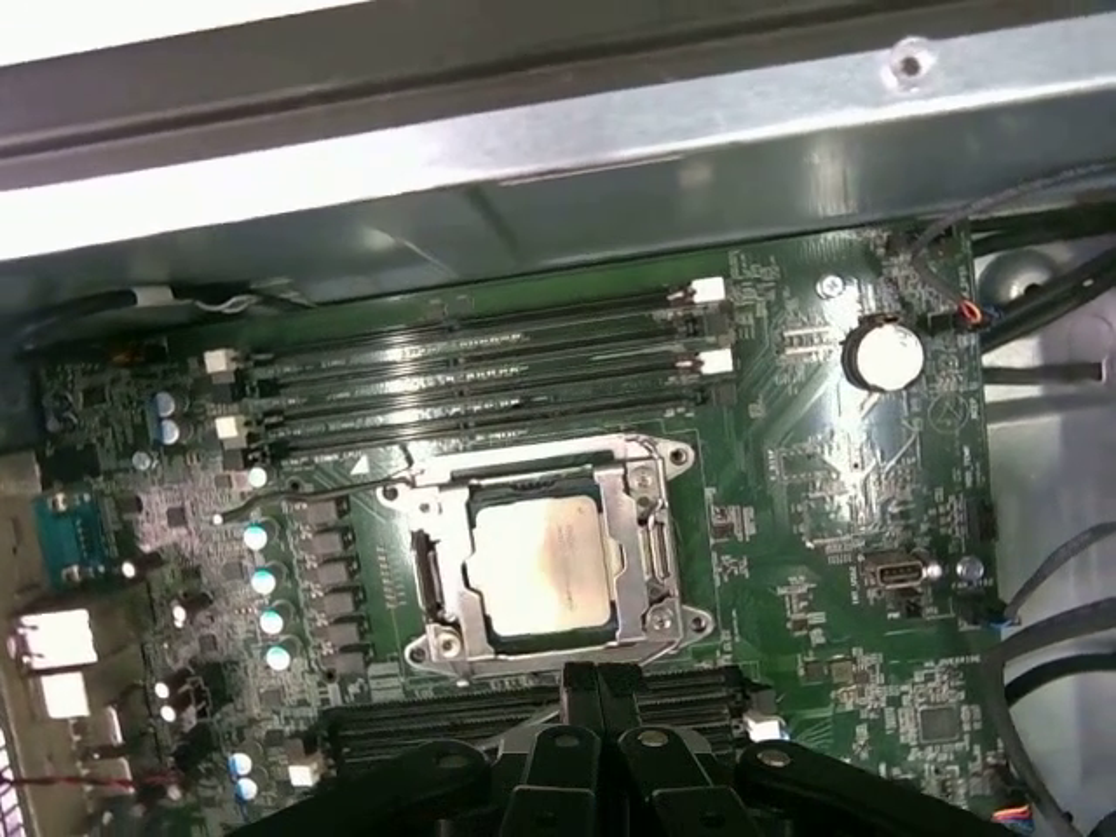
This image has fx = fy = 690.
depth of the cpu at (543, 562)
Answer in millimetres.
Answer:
Approximately 220 mm.
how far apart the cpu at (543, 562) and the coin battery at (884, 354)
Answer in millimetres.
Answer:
Approximately 123 mm.
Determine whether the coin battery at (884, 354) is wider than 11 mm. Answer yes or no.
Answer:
Yes.
